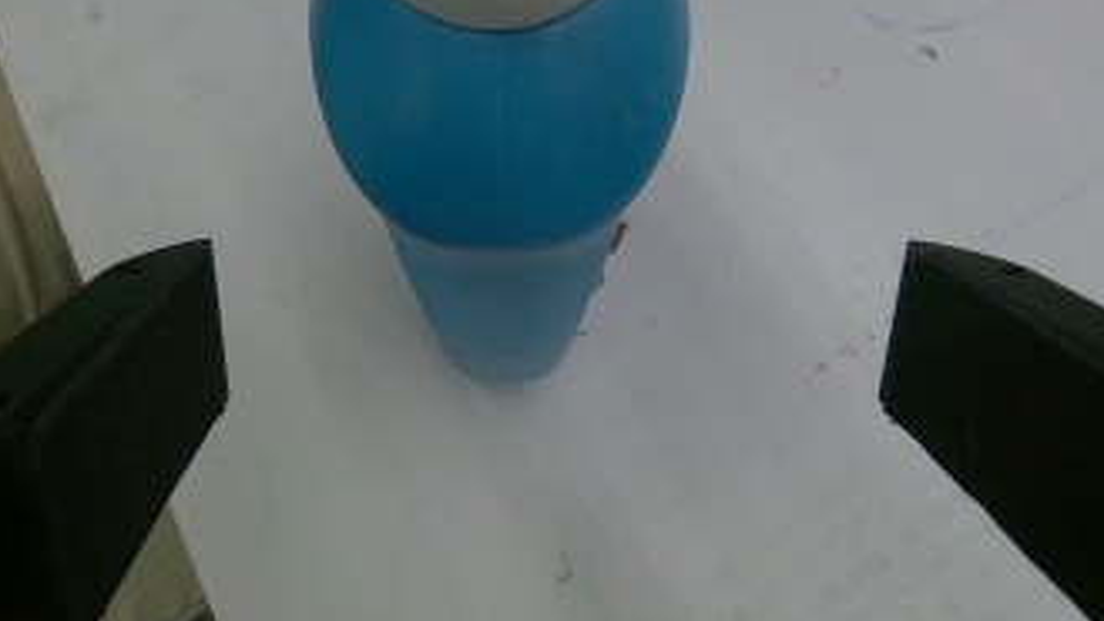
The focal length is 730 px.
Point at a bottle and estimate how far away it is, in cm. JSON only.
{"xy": [501, 18], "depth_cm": 7.8}
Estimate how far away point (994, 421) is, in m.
0.078
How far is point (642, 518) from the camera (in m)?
0.228
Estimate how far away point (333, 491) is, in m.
0.234
